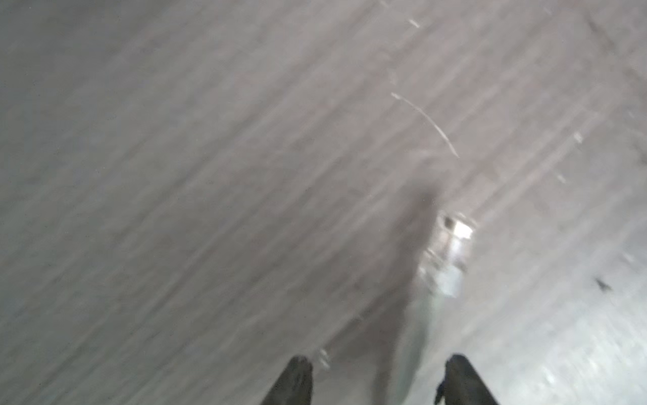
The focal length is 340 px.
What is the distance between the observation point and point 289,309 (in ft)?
0.41

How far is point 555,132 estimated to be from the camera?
0.346 feet

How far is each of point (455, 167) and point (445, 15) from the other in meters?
0.05

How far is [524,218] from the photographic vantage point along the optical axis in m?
0.11

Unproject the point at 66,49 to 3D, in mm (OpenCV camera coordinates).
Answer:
(-90, -52, 135)

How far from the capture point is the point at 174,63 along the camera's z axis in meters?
0.13

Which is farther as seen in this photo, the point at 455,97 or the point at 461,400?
the point at 455,97

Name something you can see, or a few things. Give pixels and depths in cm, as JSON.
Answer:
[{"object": "woodgrain table", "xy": [141, 103], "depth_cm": 13.1}]

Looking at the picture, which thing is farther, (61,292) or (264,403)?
(61,292)

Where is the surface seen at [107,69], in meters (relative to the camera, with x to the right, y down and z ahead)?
(-0.076, -0.045, 0.132)

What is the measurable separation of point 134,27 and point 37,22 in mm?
36

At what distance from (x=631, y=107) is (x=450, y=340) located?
0.10 m

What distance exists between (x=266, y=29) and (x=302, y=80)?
0.02 metres

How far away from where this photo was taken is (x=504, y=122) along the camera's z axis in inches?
4.27

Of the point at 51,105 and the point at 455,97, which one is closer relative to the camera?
the point at 455,97

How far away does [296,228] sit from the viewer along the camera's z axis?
0.402 ft

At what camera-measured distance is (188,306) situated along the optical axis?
0.427 ft

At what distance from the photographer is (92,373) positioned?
0.14 metres
